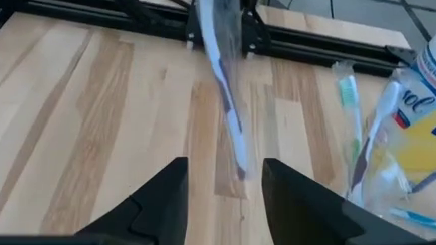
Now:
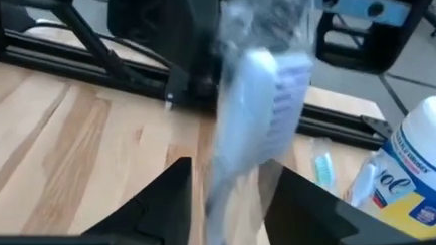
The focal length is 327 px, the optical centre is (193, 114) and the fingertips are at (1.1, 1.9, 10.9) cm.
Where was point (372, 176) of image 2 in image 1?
[395, 95]
